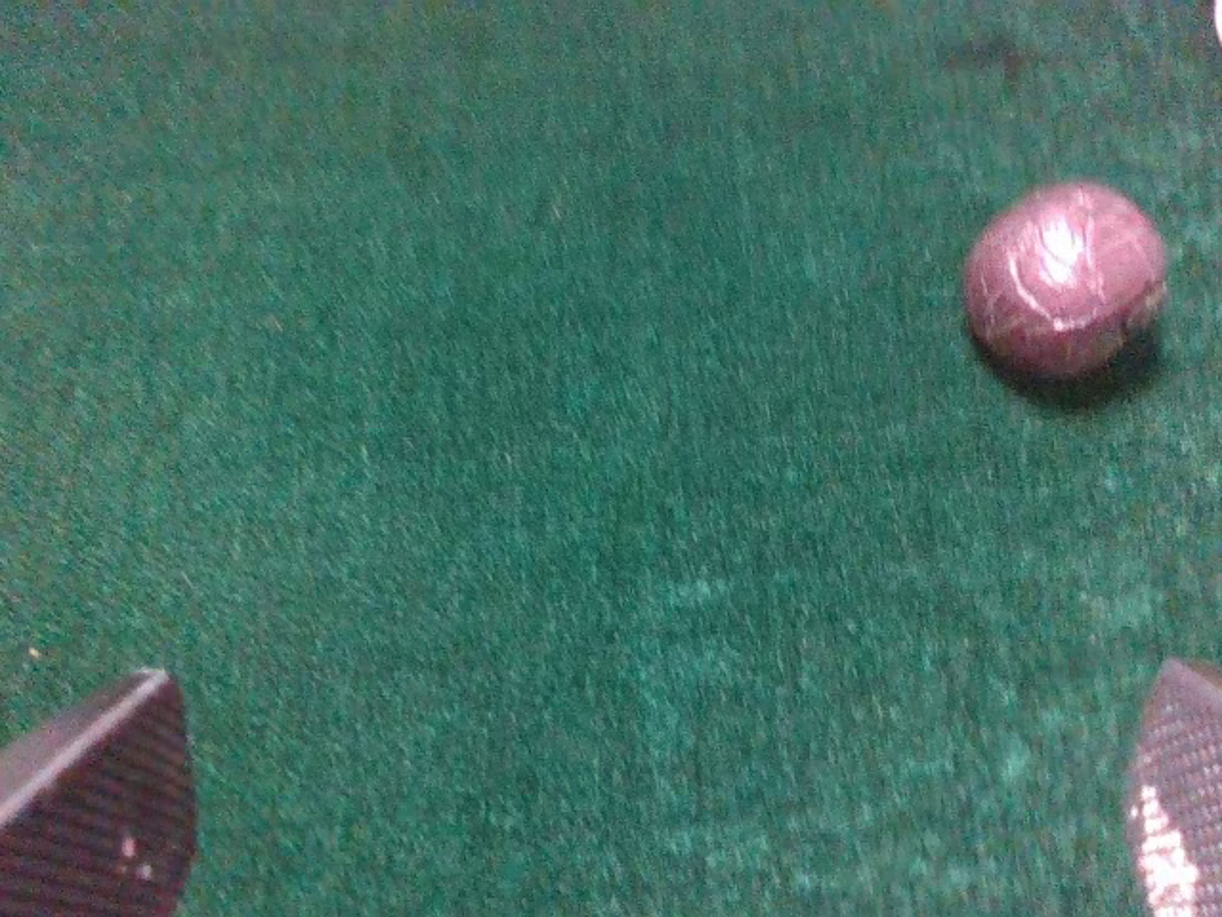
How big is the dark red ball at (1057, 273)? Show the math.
Real size ≈ 5.6 cm
Edge pixels: (1004, 211), (1122, 347)
Size in the image = √((1122 − 1004)² + (347 − 211)²) = 180 px
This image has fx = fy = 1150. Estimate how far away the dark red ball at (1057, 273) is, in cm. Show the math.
Depth = focal length × real size / size in the image = 1150 × 5.6 / 180 = 35.8 cm
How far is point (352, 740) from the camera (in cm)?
33.7
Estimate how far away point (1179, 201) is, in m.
0.43
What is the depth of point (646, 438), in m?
0.38
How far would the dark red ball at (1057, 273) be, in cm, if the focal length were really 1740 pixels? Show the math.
Depth = focal length × real size / size in the image = 1740 × 5.6 / 180 = 54.1 cm
